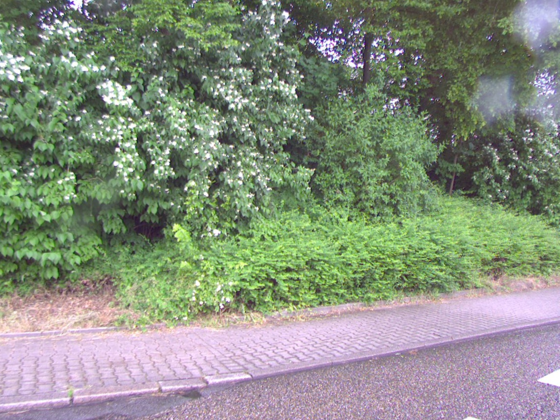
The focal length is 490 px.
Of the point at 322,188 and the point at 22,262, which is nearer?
the point at 22,262

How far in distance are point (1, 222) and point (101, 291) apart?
1.59 meters

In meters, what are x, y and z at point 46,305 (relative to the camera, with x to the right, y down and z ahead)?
(-3.08, 1.21, 6.21)

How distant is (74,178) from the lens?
5.95m

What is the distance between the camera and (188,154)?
22.5ft

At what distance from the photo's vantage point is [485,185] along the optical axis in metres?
13.5

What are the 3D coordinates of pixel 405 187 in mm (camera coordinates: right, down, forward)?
(2438, -419, 9788)

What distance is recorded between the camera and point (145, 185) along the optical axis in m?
6.73

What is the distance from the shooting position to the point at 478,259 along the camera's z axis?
9.96 m

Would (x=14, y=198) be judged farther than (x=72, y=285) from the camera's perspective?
No

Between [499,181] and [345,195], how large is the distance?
766 centimetres

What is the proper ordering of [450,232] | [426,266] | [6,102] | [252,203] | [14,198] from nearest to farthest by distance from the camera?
[14,198] → [6,102] → [252,203] → [426,266] → [450,232]

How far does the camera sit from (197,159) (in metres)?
6.52

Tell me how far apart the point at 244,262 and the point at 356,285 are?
7.99ft

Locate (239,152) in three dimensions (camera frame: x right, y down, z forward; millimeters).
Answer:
(-616, -834, 7399)

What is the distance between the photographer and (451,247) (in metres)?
9.26

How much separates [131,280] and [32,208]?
1.60 metres

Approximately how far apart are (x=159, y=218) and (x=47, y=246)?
5.40 ft

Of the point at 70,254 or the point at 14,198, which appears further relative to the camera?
the point at 70,254

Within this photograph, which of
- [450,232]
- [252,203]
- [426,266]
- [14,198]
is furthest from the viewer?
[450,232]

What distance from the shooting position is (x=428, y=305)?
846 centimetres

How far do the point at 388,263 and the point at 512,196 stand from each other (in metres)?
7.11

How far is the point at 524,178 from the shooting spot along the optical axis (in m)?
13.8
